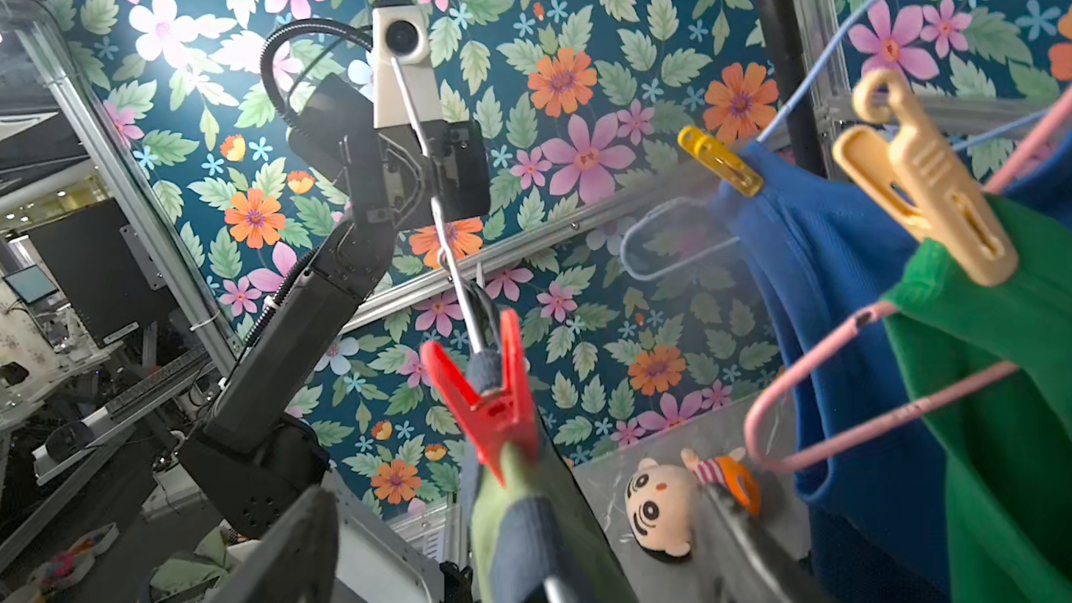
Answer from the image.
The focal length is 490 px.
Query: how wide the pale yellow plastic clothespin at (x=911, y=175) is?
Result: 2.7cm
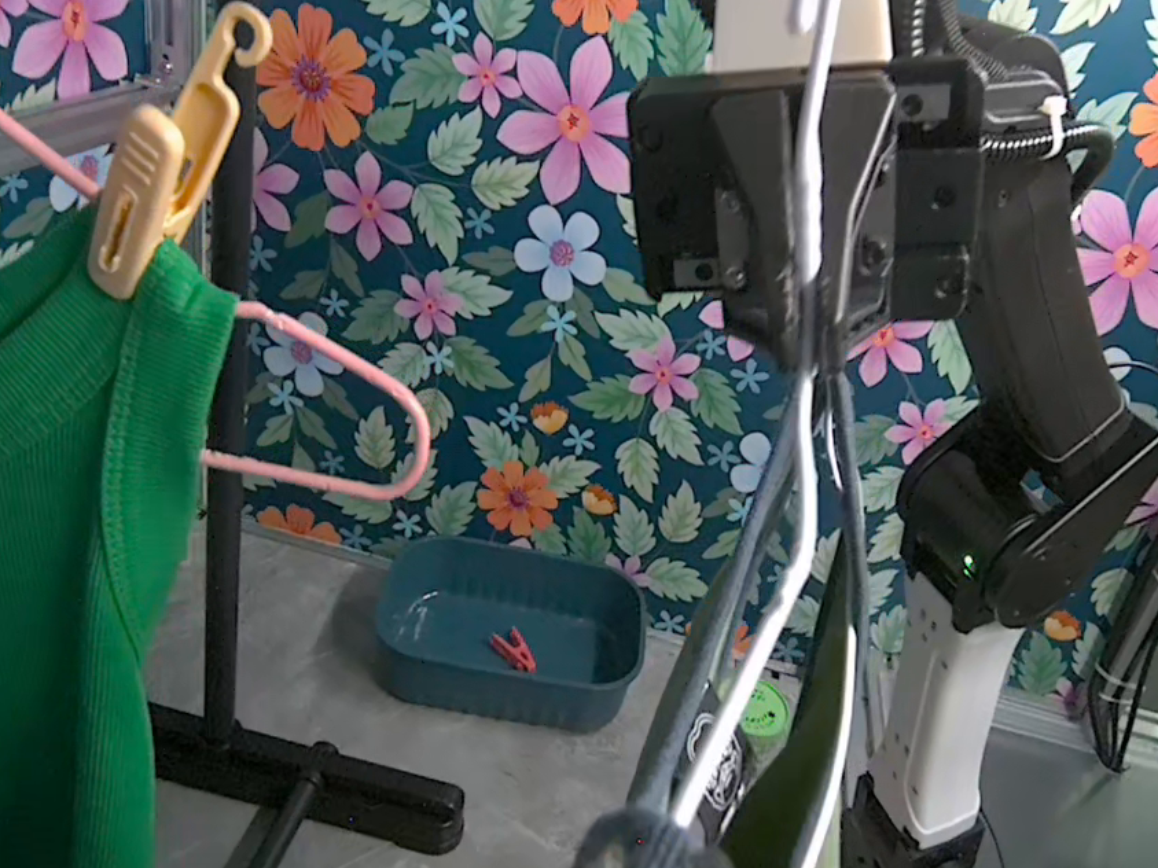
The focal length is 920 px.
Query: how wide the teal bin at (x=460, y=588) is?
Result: 17.3cm
